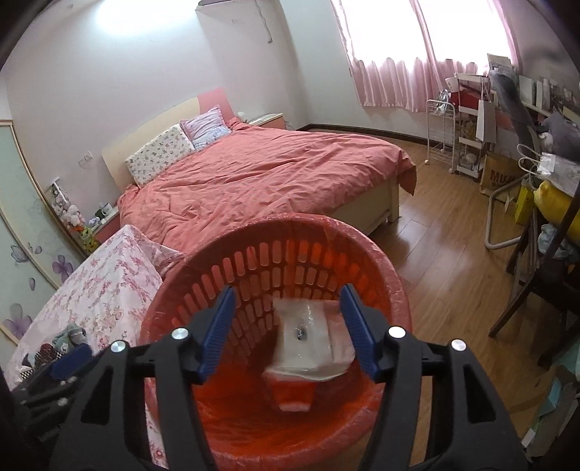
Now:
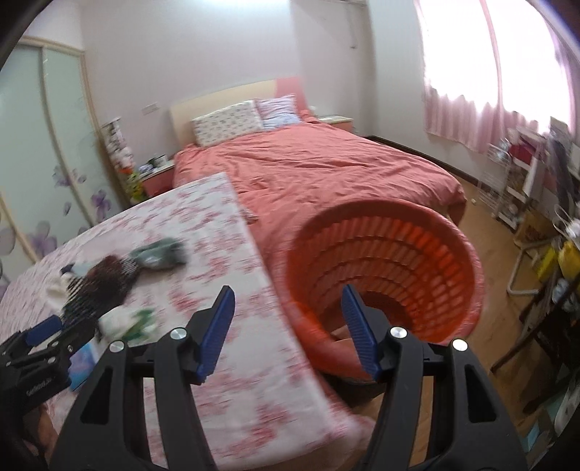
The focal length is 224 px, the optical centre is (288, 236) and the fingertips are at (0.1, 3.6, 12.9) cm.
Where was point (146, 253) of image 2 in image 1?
[61, 340]
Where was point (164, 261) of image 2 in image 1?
[70, 347]
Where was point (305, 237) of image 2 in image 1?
[175, 296]
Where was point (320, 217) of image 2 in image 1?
[190, 266]
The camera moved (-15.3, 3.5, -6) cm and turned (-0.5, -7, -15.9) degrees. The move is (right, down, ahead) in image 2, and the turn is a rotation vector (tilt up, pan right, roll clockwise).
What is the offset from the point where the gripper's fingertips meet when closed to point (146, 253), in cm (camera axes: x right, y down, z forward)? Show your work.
Match in image 1: (61, 340)
Lens distortion: too large to triangulate
Depth: about 27.6 cm
Right of the camera: about -20.6 cm
Down from the camera: about 2.5 cm
Offset = (right, down, depth) - fingertips = (-20.6, 2.5, 27.6) - (0.1, 3.6, 12.9) = (-20.7, -1.1, 14.7) cm
Between the fingers? no
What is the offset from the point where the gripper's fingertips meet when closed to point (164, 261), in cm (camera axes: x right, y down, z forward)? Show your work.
Match in image 1: (70, 347)
Lens distortion: too large to triangulate
Depth: about 26.8 cm
Right of the camera: about -16.8 cm
Down from the camera: about 3.3 cm
Offset = (right, down, depth) - fingertips = (-16.8, 3.3, 26.8) - (0.1, 3.6, 12.9) = (-16.9, -0.3, 13.9) cm
Between the fingers? no
